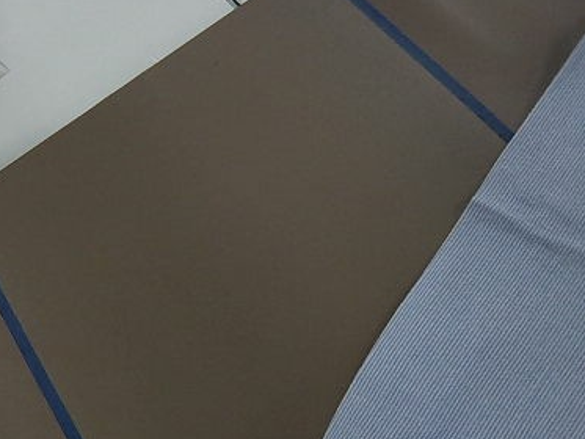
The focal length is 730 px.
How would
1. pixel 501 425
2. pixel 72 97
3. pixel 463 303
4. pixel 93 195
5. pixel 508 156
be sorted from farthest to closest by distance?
pixel 72 97
pixel 93 195
pixel 508 156
pixel 463 303
pixel 501 425

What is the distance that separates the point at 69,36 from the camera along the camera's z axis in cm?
83.3

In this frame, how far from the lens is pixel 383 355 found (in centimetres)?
51.7

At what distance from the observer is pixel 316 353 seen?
1.727 ft

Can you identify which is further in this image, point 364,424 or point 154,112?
point 154,112

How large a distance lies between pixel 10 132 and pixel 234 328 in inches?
15.73

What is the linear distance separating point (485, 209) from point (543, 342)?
0.349 ft

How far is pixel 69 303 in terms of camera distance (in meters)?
0.573

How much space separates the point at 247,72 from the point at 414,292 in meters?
0.248

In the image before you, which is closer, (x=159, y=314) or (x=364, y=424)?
(x=364, y=424)

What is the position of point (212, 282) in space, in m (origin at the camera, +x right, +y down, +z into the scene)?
(-0.062, 0.049, 0.562)

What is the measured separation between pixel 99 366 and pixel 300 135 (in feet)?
0.806

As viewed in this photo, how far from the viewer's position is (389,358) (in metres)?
0.515

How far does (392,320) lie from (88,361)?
232 mm

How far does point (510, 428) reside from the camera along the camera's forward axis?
0.484 meters

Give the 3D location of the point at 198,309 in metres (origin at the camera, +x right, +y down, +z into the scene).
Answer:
(-0.072, 0.069, 0.555)

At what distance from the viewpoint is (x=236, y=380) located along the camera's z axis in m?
0.526

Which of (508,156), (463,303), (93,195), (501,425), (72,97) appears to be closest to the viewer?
(501,425)

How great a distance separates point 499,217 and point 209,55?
0.957 feet

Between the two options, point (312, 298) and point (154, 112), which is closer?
point (312, 298)

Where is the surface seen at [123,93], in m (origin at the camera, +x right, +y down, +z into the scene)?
(-0.153, -0.114, 0.656)

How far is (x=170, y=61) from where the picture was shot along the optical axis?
2.175 feet

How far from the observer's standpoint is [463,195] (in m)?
0.564
